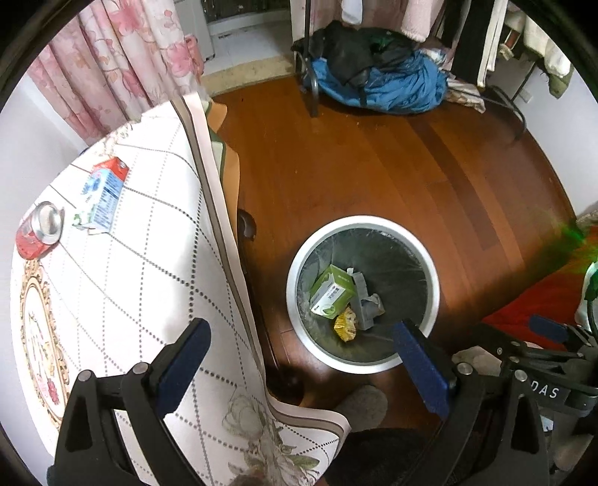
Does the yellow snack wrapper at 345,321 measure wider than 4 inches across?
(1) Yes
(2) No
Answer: (2)
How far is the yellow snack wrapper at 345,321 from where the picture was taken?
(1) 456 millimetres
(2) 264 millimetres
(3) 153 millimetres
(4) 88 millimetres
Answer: (1)
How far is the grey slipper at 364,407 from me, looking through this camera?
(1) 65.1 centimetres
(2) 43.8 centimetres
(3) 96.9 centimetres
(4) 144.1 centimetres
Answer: (2)
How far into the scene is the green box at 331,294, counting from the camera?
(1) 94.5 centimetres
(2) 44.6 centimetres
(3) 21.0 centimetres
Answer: (2)
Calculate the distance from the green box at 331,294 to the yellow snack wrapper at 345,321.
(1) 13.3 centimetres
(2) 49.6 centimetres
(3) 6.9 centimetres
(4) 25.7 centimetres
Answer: (3)
